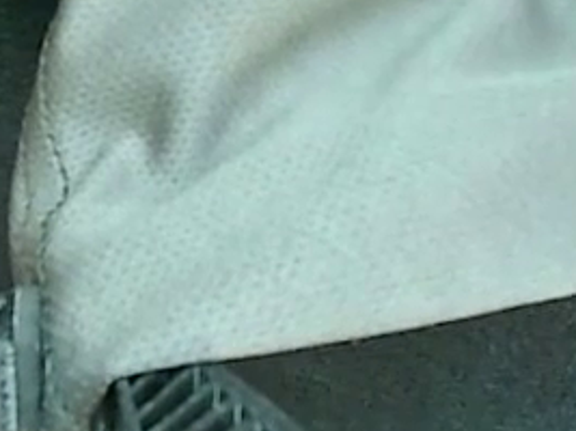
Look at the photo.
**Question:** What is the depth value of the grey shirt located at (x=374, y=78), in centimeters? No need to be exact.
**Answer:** Roughly 15 cm.

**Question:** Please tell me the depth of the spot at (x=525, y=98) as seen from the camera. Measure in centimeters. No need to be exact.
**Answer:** Roughly 16 cm.

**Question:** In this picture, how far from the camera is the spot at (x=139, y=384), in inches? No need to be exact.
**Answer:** Roughly 4 in.

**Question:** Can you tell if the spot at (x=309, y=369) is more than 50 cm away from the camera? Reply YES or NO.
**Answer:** NO.

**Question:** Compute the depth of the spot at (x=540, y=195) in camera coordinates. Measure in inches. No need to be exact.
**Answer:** Roughly 6 in.

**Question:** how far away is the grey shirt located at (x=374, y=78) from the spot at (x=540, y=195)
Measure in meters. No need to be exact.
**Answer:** Roughly 0.03 m.

